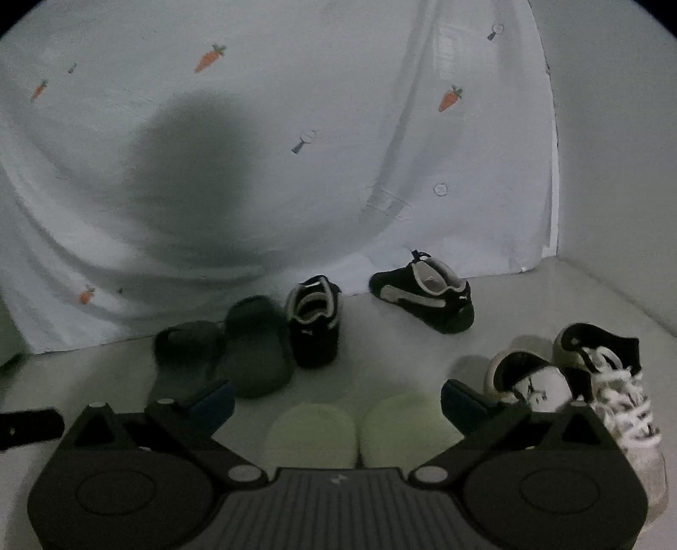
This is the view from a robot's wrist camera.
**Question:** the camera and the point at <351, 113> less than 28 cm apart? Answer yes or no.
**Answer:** no

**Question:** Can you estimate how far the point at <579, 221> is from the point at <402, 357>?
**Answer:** Just about 52.5 cm.

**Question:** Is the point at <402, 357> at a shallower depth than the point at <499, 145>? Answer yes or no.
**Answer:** yes

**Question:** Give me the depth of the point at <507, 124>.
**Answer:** It's roughly 50.1 cm from the lens.

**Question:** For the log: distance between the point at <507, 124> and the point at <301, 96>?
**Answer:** approx 41.1 cm

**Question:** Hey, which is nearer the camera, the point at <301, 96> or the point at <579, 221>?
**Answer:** Should be the point at <301, 96>.

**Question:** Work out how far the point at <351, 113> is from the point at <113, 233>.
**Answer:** Somewhere around 53.0 cm.

